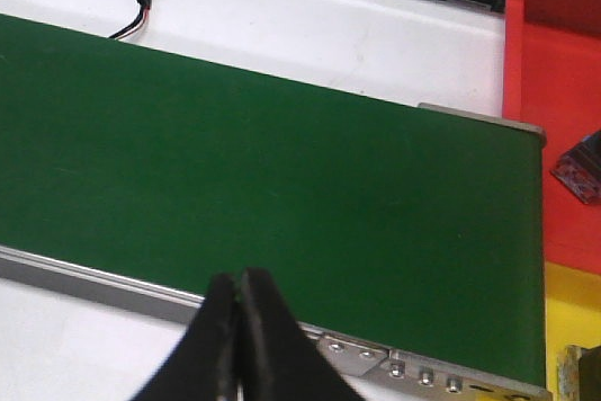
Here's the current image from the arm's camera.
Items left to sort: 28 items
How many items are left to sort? There are 28 items left to sort.
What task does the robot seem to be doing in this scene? Sorting items into bins
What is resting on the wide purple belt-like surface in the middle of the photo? The wide surface is green, not purple, and nothing is resting on it.
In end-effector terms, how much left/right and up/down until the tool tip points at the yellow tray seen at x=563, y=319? Go 20.1 cm right and 14.5 cm down.
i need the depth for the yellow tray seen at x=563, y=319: Close to 35.3 cm.
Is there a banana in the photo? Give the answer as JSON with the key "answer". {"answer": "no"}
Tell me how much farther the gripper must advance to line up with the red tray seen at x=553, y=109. Around 32.2 cm to go.
